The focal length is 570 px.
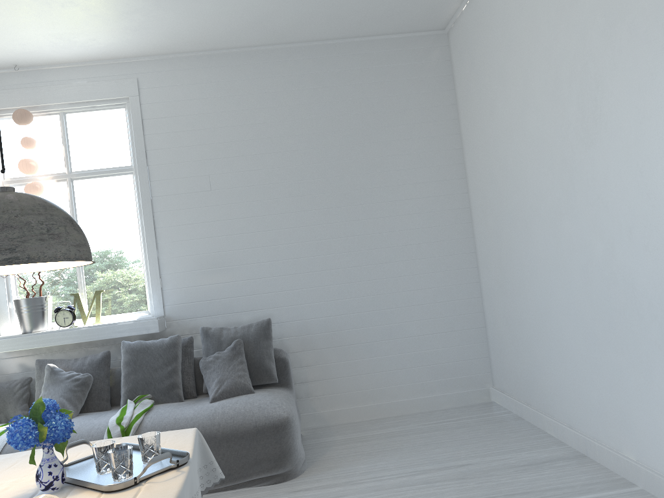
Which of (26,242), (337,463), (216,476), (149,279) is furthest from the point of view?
(149,279)

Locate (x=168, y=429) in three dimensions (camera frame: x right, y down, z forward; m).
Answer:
(-1.16, 1.21, 4.10)

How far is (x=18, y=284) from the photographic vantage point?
17.6ft

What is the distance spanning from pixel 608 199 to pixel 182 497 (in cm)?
272

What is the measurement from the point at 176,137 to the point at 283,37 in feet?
4.54

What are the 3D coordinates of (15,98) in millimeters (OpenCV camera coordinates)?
(-2948, -1494, 5351)

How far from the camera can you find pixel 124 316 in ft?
17.8

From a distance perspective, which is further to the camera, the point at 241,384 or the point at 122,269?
the point at 122,269

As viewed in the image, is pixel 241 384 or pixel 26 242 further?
pixel 241 384

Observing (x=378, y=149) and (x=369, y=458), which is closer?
(x=369, y=458)

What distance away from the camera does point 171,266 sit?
543 cm

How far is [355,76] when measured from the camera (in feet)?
18.5

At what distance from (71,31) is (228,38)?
1.32 m

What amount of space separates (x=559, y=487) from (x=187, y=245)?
370 centimetres

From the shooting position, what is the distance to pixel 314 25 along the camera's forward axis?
523cm

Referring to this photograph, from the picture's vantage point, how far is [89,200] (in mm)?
5451

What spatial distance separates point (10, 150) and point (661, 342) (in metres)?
5.51

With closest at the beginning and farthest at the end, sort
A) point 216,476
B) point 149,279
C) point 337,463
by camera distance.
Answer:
1. point 216,476
2. point 337,463
3. point 149,279

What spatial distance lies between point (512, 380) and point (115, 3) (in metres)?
4.50

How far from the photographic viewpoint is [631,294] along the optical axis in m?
3.18

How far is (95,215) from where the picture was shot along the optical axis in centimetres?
545

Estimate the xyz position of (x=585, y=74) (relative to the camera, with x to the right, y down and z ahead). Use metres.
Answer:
(1.48, -1.08, 3.36)

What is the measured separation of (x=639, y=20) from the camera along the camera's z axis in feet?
9.32
